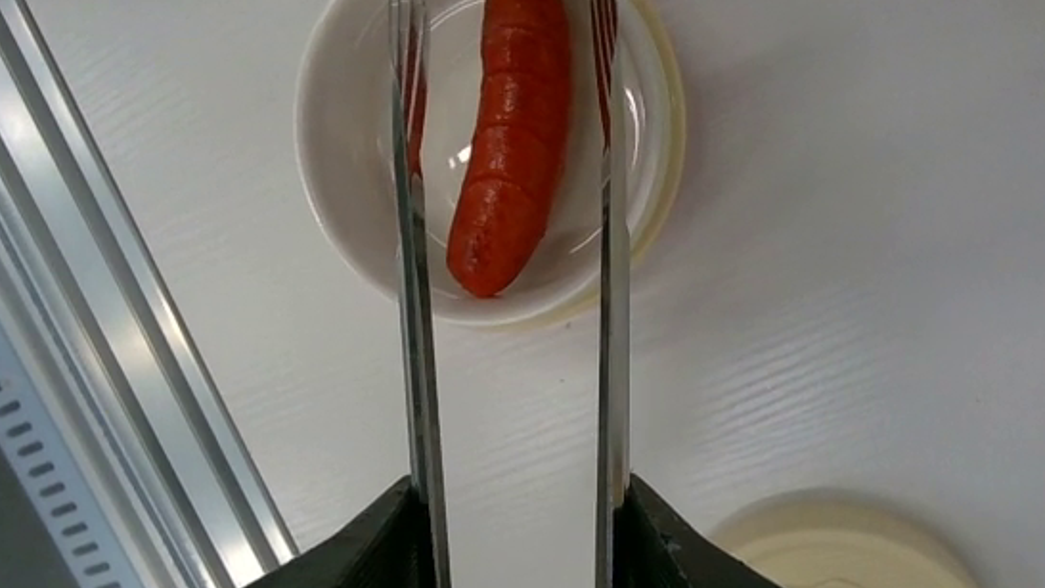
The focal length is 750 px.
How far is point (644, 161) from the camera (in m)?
0.19
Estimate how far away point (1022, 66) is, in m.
0.22
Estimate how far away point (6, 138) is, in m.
0.31
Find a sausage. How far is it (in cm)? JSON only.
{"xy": [519, 148], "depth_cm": 21.6}
